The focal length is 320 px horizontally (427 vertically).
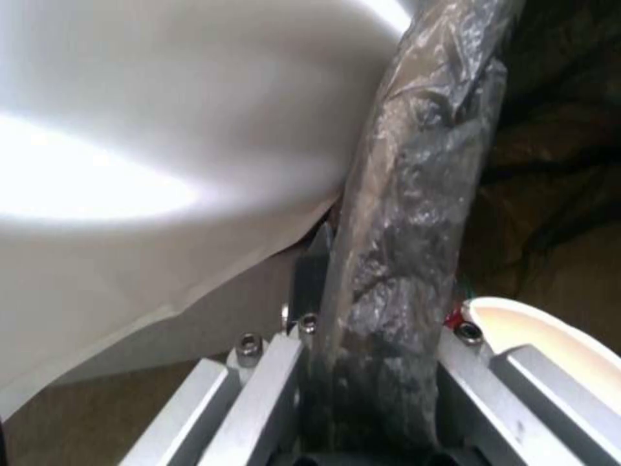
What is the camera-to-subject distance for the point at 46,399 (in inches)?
15.03

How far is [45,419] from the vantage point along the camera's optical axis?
1.225ft

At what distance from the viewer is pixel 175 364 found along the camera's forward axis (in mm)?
424

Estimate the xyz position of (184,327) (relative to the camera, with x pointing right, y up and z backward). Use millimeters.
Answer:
(-147, -80, -371)

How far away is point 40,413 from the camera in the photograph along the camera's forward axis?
1.231 ft

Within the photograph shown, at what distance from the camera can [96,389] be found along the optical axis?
0.40 metres

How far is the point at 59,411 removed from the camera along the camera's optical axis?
37.9 cm

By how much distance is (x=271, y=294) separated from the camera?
35.3 cm

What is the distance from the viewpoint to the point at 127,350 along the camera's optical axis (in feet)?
1.23

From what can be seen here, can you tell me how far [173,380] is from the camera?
1.366 ft
